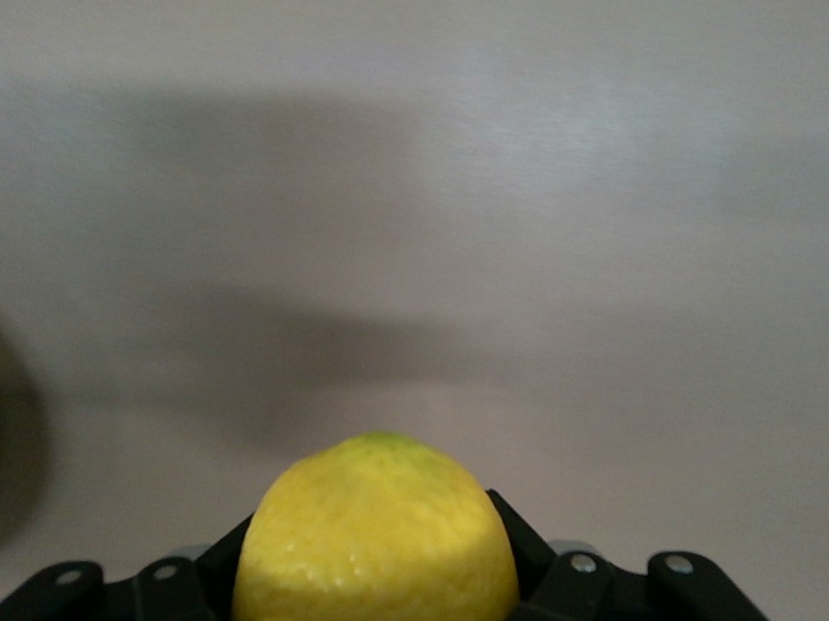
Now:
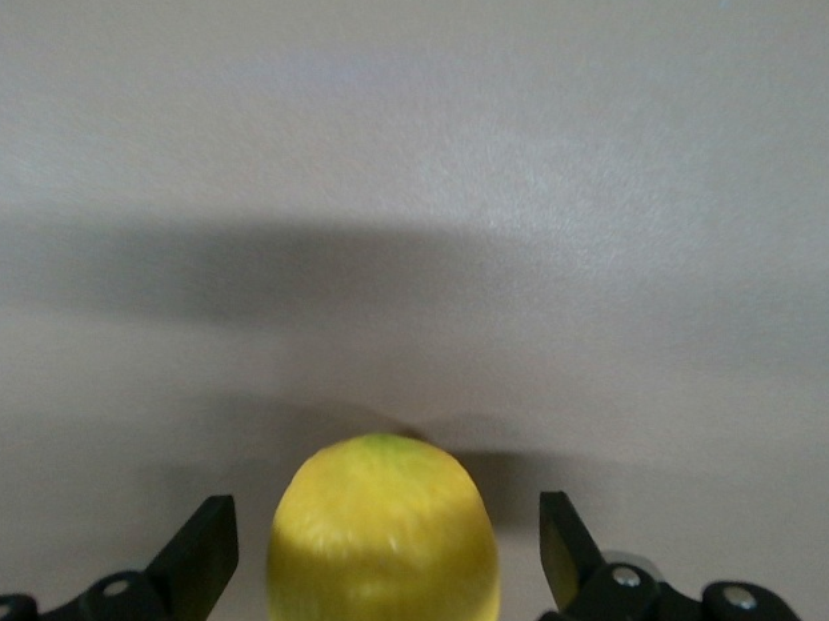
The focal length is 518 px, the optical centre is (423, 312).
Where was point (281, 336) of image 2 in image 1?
[597, 492]
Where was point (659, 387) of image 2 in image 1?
[795, 503]
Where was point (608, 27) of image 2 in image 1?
[792, 330]
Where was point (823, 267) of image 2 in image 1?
out of view
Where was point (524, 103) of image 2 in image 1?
[741, 371]
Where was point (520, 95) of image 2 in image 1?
[740, 367]
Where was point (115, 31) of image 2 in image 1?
[518, 345]
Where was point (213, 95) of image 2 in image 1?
[571, 376]
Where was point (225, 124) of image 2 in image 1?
[577, 390]
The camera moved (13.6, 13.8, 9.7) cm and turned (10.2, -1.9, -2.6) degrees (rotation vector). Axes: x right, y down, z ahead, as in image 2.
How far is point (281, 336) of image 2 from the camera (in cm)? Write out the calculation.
Match in image 1: (597, 492)
Lens distortion: small
Without the rotation = (597, 492) rotated by (-10.2, 1.9, 2.6) degrees = (621, 616)
Disparity in x = 621 - 281 = 340 px
Pixels from centre = 621 - 423 = 198 px
Depth = (focal length × move right - pixels from centre × move ahead) / disparity = (518 × 13.6 - 198 × 9.7) / 340 = (7044.8 - 1920.6) / 340 = 5124.2 / 340 = 15.1 cm
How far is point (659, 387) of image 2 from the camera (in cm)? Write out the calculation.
Match in image 1: (795, 503)
Lens distortion: small
Without the rotation = (795, 503) rotated by (-10.2, 1.9, 2.6) degrees = (846, 643)
Disparity in y = 643 - 387 = 256 px
Pixels from centre = 643 - 312 = 331 px
Depth = (focal length × move down - pixels from centre × move ahead) / disparity = (518 × 13.8 - 331 × 9.7) / 256 = (7148.4 - 3210.7) / 256 = 3937.7 / 256 = 15.4 cm
